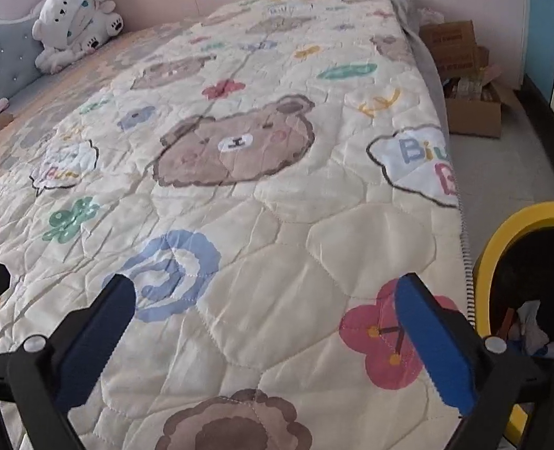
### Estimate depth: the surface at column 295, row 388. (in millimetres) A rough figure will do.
190 mm

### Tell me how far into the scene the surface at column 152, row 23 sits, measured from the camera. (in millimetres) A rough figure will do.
1674 mm

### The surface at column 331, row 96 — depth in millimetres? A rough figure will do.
446 mm

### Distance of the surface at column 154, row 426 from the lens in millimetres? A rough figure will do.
171 mm

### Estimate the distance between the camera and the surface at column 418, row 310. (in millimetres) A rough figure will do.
96 mm

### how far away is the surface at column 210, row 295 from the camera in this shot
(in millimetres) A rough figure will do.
246 mm

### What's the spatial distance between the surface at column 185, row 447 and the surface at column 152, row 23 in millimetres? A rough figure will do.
2209 mm

